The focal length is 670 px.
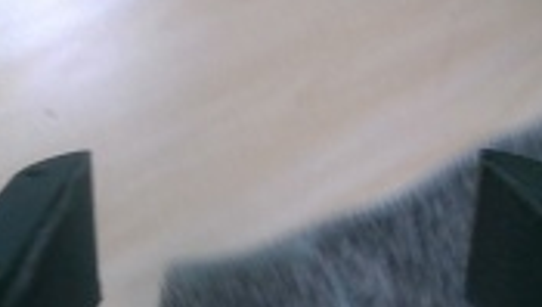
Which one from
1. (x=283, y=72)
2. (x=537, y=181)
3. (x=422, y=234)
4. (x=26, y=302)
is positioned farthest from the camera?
(x=283, y=72)

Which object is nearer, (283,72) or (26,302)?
(26,302)

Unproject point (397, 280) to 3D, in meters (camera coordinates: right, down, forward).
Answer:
(0.042, 0.042, 0.228)

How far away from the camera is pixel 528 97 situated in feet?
0.974

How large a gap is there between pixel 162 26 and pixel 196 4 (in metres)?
0.022

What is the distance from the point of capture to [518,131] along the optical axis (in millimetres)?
282

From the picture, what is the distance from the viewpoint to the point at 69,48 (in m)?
0.280

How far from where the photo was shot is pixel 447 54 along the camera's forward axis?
1.014ft

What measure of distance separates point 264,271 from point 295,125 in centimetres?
6.9

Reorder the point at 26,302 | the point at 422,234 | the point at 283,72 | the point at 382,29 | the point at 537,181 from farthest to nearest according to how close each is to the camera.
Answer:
1. the point at 382,29
2. the point at 283,72
3. the point at 422,234
4. the point at 537,181
5. the point at 26,302

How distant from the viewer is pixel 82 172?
9.4cm

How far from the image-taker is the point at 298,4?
320 mm

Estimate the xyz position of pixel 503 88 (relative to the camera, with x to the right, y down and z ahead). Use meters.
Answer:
(0.099, -0.028, 0.298)

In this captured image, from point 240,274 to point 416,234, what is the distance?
66 millimetres

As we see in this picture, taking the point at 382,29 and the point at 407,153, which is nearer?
the point at 407,153

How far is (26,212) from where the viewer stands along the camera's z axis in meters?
0.080

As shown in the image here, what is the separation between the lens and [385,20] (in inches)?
12.57

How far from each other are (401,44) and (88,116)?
0.144 metres

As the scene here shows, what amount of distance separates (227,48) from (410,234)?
0.113m

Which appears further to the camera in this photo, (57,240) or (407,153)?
(407,153)

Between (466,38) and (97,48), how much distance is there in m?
0.168

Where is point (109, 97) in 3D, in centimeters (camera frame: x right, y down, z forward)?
(-6.4, -2.2, 26.4)

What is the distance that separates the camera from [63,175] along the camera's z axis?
9.1 centimetres
